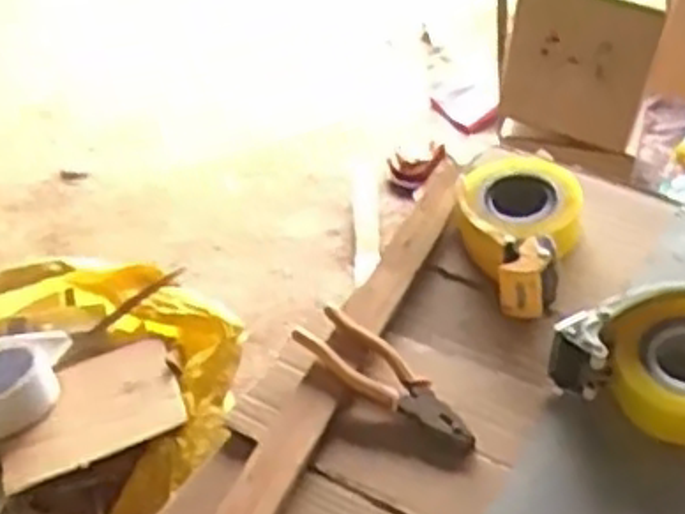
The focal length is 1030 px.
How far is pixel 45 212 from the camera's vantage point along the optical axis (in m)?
2.371

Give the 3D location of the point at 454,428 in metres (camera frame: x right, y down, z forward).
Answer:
(0.094, 0.143, 0.856)

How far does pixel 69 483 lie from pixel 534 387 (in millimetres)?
415

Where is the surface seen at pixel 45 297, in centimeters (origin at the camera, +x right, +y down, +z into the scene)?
(-31.1, 4.2, 112.7)

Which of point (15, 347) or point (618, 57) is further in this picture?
point (618, 57)

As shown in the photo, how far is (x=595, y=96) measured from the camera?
5.487 ft

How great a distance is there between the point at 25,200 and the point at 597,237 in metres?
1.676

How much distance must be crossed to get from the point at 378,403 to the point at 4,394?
0.365m

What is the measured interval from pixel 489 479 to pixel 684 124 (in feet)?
4.972

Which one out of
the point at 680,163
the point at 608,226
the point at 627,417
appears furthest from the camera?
the point at 680,163

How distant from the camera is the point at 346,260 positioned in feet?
7.065

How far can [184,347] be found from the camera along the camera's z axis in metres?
1.055

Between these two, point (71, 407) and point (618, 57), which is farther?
point (618, 57)

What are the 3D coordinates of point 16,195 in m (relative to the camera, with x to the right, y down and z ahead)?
(-0.734, -0.142, 2.429)

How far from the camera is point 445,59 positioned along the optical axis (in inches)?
98.85

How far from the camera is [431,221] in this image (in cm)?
100.0

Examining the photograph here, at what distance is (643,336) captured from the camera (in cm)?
84.7

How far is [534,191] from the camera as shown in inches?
39.42

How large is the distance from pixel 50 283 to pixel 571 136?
3.141 ft

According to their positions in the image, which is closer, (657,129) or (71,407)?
(71,407)

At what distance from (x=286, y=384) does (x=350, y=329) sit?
2.90 inches

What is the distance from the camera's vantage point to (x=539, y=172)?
1.023 meters

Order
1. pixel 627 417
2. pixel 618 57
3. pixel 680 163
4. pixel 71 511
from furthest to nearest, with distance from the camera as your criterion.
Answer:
1. pixel 680 163
2. pixel 618 57
3. pixel 71 511
4. pixel 627 417
